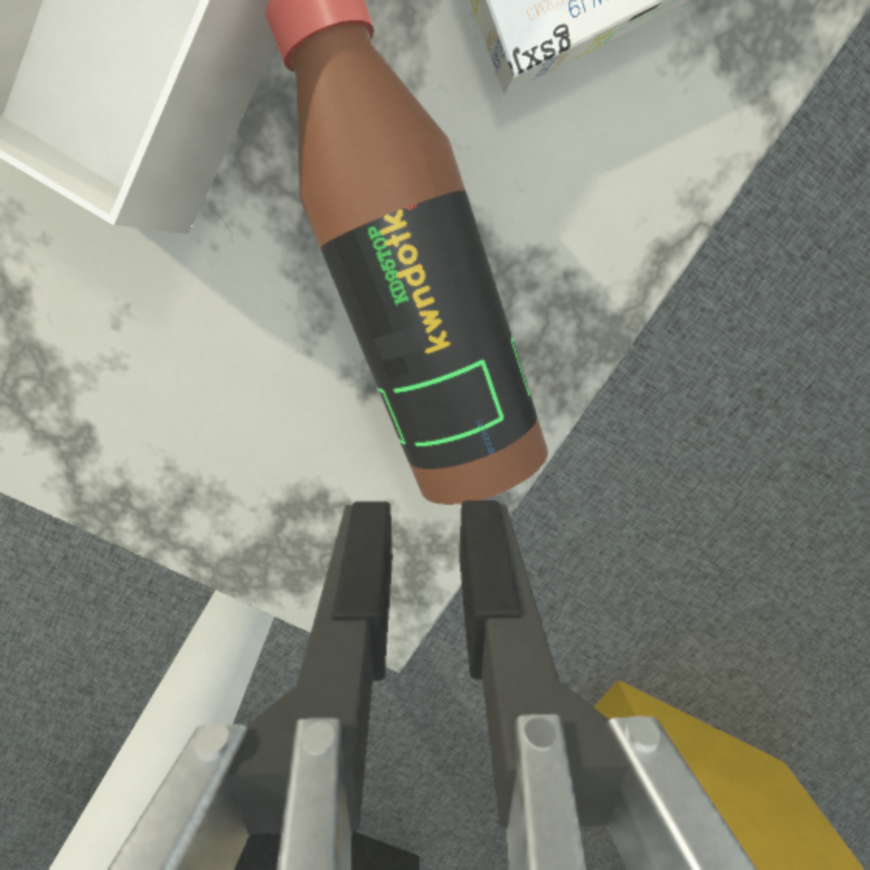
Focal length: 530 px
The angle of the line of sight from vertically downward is 18 degrees.
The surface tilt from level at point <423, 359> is 13 degrees.
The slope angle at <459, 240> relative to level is 42 degrees.
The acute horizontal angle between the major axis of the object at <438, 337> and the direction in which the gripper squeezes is 70 degrees.
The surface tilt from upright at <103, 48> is 90 degrees.
